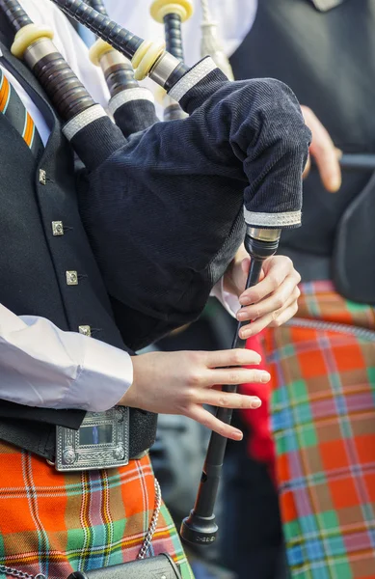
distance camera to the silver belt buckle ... 1.40 m
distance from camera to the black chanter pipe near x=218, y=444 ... 1.42 m
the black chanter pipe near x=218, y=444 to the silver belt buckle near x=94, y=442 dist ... 0.14 m
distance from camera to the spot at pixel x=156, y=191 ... 1.35 m
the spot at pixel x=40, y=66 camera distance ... 1.43 m
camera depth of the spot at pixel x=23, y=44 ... 1.43 m
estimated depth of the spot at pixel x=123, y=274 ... 1.42 m
